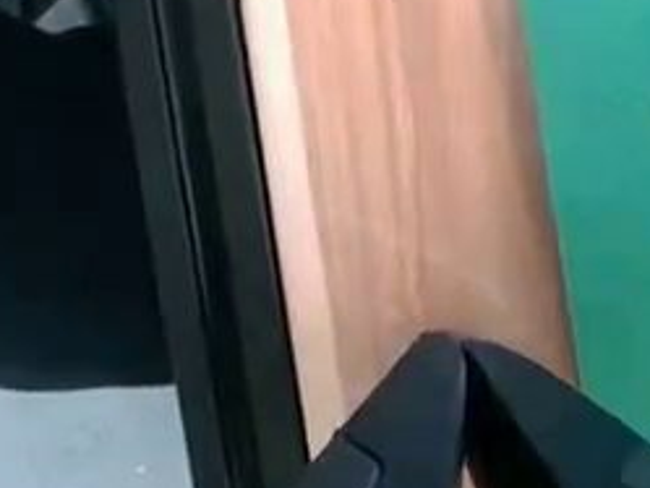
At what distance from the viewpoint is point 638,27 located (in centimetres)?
9.1

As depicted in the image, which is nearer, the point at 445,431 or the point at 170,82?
the point at 445,431

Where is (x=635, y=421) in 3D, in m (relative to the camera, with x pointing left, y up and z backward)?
(-0.038, -0.022, -0.100)

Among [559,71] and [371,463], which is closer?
[371,463]

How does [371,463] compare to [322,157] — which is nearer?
[371,463]

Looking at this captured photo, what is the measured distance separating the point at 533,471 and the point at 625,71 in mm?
46

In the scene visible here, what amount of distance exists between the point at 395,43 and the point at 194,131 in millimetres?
30

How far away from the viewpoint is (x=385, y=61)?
10.4 centimetres

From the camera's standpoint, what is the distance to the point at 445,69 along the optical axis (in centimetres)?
10.1

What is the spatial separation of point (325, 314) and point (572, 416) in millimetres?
43

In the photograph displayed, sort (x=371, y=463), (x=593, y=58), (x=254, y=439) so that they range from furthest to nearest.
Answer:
(x=254, y=439)
(x=593, y=58)
(x=371, y=463)

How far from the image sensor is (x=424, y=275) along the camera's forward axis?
4.21 inches

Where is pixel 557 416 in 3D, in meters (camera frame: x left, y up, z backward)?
(-0.022, -0.016, -0.078)

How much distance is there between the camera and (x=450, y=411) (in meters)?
0.08

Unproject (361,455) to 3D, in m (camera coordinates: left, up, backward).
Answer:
(-0.003, -0.017, -0.070)

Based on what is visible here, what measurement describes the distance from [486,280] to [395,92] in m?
0.03

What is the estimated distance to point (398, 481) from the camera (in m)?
0.07

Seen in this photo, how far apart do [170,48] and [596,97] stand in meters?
0.06

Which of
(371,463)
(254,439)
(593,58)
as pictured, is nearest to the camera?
(371,463)

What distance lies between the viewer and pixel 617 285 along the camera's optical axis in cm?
9.7

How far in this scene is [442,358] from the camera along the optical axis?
94 mm

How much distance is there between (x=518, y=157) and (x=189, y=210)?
4.5 centimetres

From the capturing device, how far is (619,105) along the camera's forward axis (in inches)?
3.67
